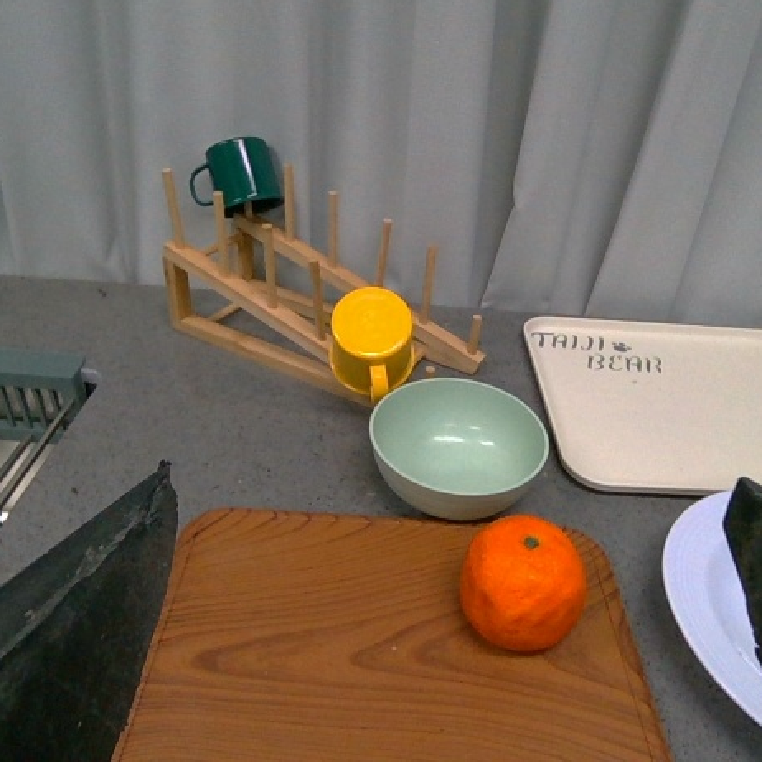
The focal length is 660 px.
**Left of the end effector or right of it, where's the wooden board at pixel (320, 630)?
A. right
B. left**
B

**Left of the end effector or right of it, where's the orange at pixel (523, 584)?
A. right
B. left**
A

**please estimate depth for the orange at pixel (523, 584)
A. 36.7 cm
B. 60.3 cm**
A

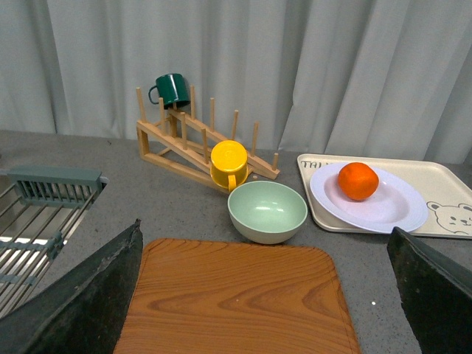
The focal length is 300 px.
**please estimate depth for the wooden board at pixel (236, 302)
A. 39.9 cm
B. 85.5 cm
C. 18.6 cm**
A

